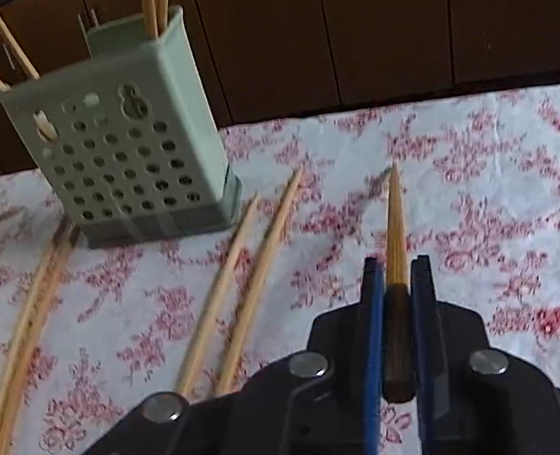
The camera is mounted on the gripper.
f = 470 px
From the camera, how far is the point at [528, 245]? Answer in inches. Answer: Estimated at 9.8in.
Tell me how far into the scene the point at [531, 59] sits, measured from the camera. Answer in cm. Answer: Its depth is about 130.7cm.
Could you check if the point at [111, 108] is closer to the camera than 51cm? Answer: yes
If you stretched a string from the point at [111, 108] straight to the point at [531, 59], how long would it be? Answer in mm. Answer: It's about 1462mm.
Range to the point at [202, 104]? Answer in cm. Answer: The camera is 30.0cm from the point at [202, 104].
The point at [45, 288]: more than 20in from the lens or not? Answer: no
